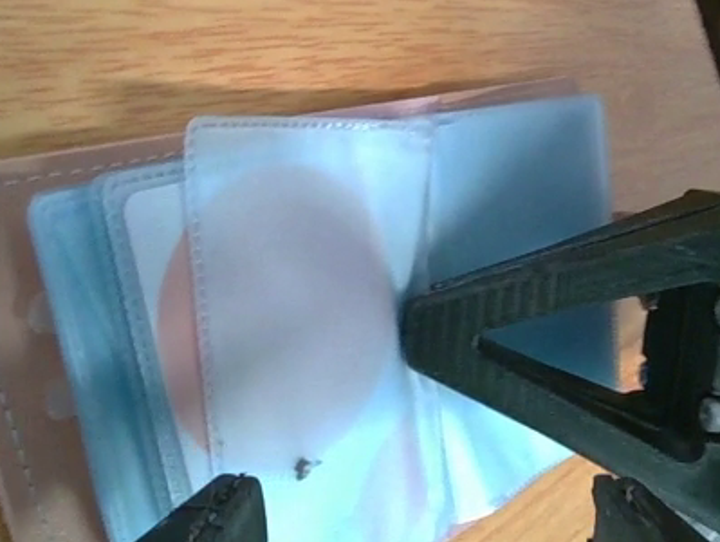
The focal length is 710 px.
**Estimate, in the real 3D scene, the distance from the point at (677, 248) to the point at (621, 174). Tell me briefly.**
Measured point to point, the point at (677, 248) and the point at (621, 174) are 3.9 in apart.

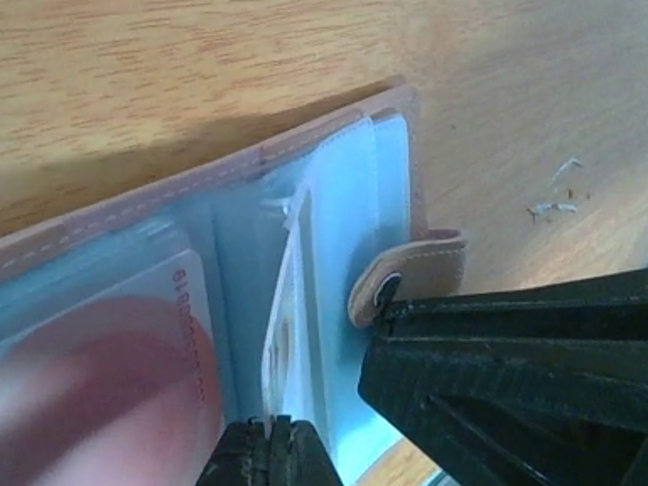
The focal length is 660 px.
**Estimate, in the real 3D scene, the distance from the point at (557, 397) to the point at (382, 139). Tell me briefly.**
Measured point to point, the point at (557, 397) and the point at (382, 139) are 2.6 in apart.

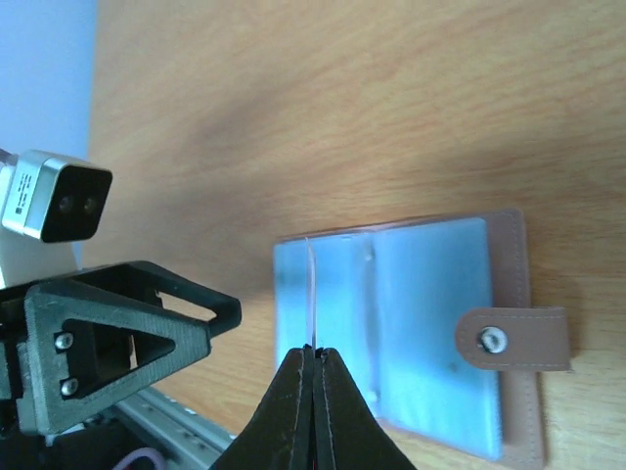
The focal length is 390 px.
**Estimate, in the real 3D scene, the distance from the point at (439, 164) to the point at (458, 358). Tell me briefly.**
Measured point to point, the point at (439, 164) and the point at (458, 358) are 3.5 in apart.

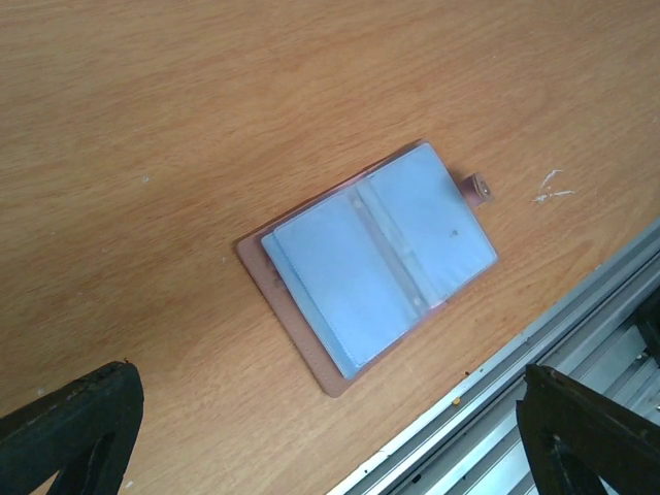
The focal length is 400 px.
**Estimate, in the real 3D scene, the distance from the point at (238, 407) to the point at (342, 474). Tell me briefly.**
Measured point to point, the point at (238, 407) and the point at (342, 474) are 2.8 in apart.

